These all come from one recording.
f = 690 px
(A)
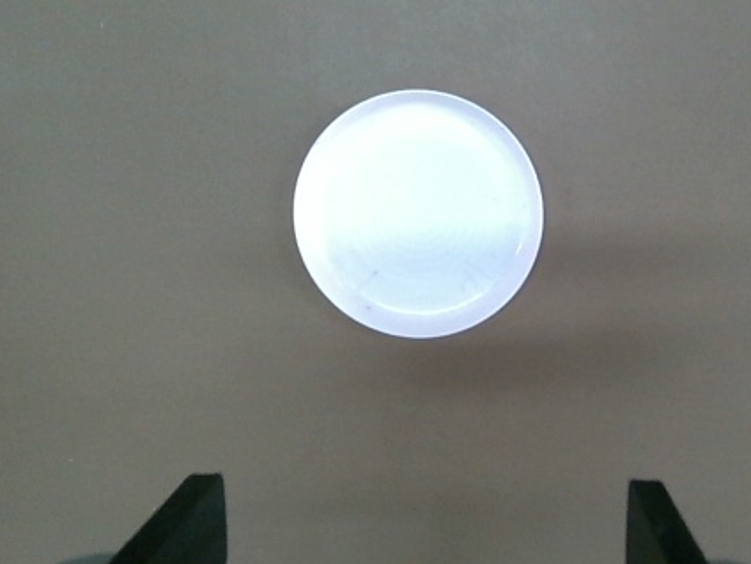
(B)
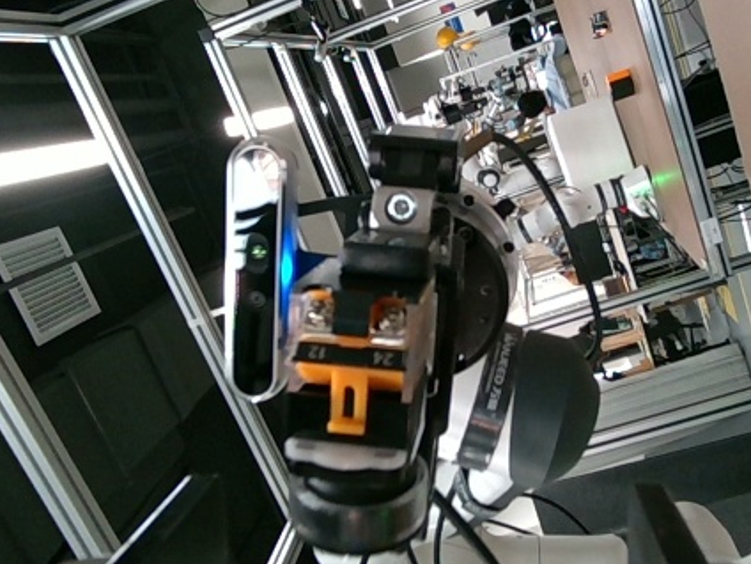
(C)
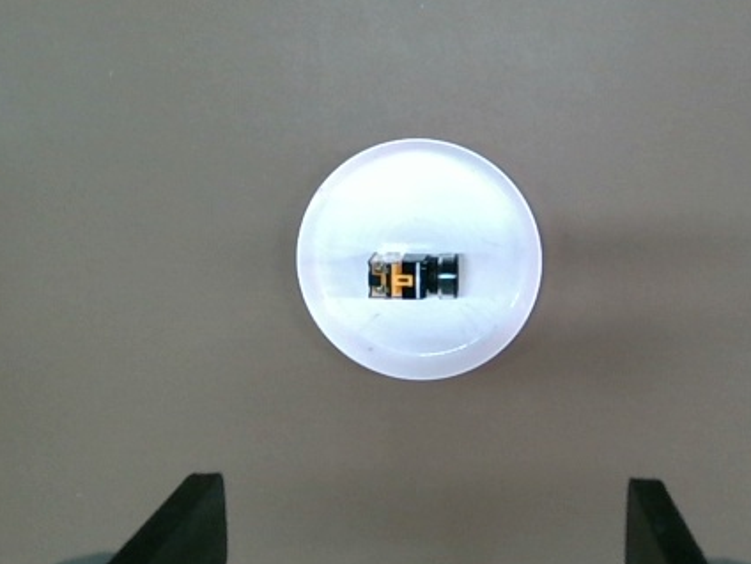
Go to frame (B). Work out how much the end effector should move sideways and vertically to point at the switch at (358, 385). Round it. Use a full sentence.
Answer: You point straight at the switch at (358, 385) after moving 1 centimeter to the left and 4 centimeters up.
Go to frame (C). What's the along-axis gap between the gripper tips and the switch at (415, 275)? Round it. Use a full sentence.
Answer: Projected onto the approach axis, the distance from the fingertips to the switch at (415, 275) comes to 34 centimeters.
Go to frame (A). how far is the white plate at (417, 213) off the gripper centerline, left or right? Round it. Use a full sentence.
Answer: I need to move sideways to line up with the white plate at (417, 213), and the move is 3 centimeters to the left.
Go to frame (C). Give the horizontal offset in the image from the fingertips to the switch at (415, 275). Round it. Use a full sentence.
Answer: Taken left-right from the claw, the switch at (415, 275) is located 3 centimeters to the left.
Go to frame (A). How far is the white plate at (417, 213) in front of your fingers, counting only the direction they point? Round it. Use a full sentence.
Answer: The gripper's remaining advance to be level with the white plate at (417, 213) is 36 centimeters.
